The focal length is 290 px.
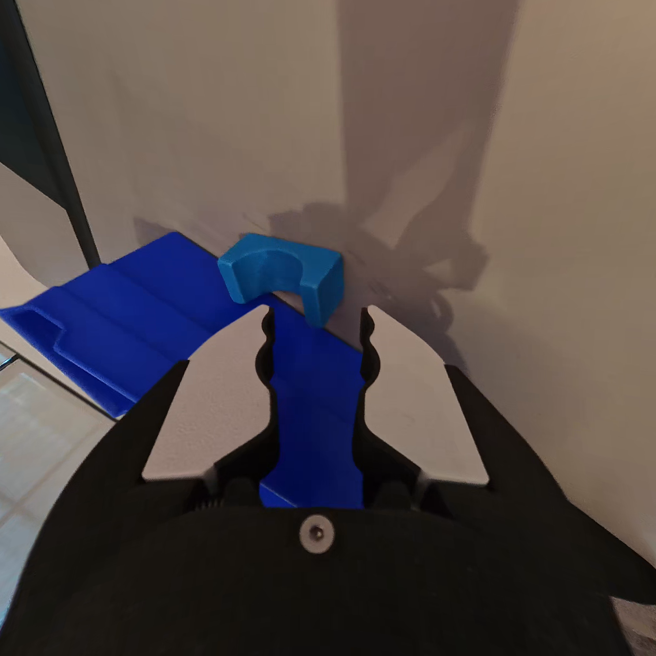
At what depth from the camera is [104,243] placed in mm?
263

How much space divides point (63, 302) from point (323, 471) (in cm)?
15.5

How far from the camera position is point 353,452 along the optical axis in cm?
8.1

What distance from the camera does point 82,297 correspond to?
149 millimetres

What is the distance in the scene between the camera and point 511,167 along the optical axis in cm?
9.8

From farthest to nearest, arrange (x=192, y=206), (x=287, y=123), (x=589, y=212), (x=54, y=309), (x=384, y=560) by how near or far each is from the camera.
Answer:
(x=192, y=206), (x=54, y=309), (x=287, y=123), (x=589, y=212), (x=384, y=560)

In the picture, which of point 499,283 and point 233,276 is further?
point 233,276

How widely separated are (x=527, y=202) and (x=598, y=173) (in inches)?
0.72

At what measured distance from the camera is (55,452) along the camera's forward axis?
2.05 m

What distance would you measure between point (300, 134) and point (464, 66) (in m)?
0.06

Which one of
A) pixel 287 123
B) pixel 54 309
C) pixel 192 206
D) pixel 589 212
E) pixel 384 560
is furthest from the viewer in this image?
pixel 192 206

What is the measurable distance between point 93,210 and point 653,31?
313mm

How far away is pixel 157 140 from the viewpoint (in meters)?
0.15

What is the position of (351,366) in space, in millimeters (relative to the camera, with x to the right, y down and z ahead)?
(15, 25, 192)

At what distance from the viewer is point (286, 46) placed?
0.332ft

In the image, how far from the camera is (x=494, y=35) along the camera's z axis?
8.0 centimetres

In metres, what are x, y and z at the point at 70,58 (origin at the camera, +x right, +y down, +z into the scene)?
(-0.128, -0.133, 0.142)

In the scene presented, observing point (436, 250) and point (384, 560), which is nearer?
point (384, 560)

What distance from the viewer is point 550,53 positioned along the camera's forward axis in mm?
78

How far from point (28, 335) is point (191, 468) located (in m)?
0.17

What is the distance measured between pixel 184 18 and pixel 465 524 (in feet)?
0.59

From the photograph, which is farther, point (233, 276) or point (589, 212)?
point (233, 276)

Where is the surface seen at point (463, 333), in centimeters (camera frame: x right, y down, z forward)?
(7.1, 0.3, 15.6)
